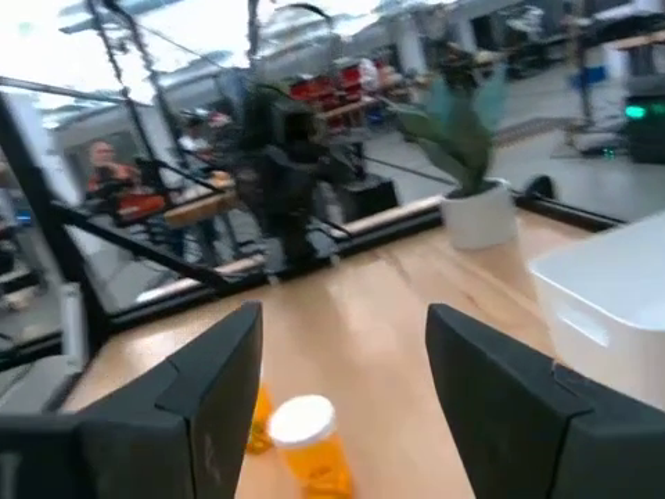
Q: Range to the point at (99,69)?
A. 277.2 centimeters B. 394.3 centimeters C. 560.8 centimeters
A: B
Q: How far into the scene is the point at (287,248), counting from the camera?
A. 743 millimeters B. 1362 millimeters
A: A
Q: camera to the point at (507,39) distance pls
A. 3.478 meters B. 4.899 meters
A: B
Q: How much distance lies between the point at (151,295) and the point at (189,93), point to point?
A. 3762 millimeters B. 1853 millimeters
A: A
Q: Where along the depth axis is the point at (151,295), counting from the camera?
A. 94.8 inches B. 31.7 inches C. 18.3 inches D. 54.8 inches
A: B
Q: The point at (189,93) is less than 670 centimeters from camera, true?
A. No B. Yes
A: B
